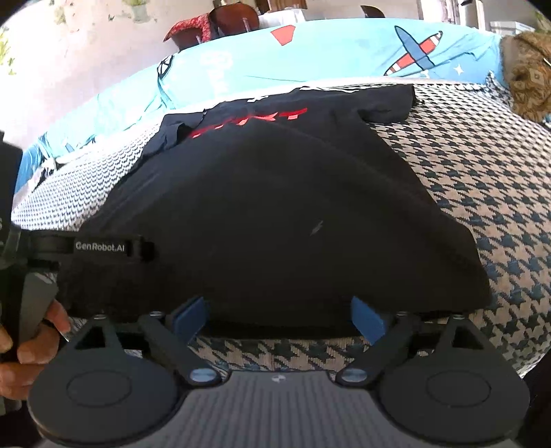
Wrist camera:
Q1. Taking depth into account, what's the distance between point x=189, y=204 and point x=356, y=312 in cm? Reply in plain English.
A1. Roughly 19.8cm.

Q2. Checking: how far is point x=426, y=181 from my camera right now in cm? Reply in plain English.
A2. The camera is 20.2cm from point x=426, y=181.

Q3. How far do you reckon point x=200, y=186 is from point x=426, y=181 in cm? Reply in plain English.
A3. Around 23.1cm.

